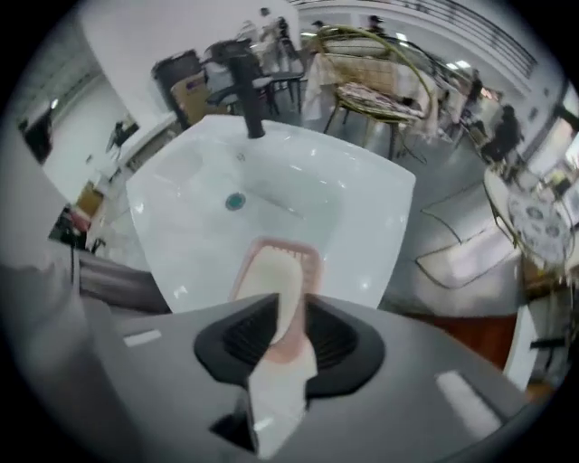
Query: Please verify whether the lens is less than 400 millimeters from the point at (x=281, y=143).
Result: Yes.
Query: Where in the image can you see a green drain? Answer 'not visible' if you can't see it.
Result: (x=234, y=201)
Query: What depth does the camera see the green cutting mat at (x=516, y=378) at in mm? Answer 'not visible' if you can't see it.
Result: not visible
